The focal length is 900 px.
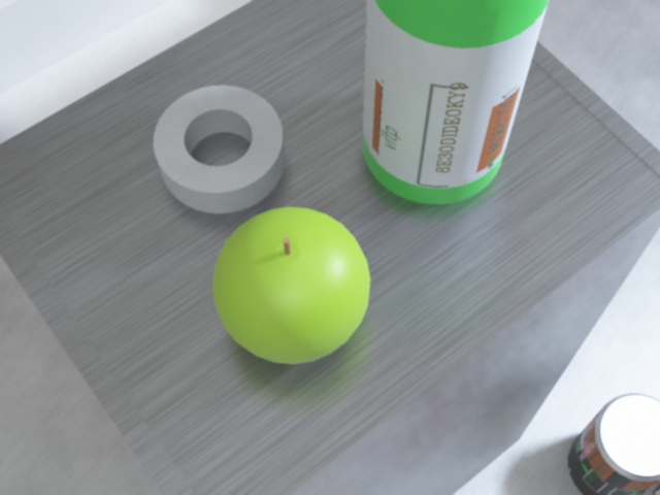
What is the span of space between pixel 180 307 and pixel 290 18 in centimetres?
17.3

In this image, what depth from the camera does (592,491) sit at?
2.579ft

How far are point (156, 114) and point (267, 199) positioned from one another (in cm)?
7.5

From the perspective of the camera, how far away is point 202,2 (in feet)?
1.960

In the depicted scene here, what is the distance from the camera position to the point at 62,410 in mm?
856

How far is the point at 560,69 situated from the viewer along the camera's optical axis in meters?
0.460

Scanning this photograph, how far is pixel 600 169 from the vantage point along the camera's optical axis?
1.421 ft

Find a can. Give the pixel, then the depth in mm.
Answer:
(627, 447), 722 mm

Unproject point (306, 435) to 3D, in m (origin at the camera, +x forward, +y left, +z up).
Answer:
(0.375, 0.010, -0.079)

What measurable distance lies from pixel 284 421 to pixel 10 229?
0.159 metres

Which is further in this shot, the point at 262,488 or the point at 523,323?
the point at 523,323

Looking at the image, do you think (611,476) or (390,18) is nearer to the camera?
(390,18)

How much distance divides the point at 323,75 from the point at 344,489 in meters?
0.208

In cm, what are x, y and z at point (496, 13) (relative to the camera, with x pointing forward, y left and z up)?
(30.9, -5.8, 8.1)

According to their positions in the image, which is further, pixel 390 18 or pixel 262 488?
pixel 262 488

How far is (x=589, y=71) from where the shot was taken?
40.62 inches

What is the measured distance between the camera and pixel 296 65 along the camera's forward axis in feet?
1.522

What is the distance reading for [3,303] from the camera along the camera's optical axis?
0.908 m
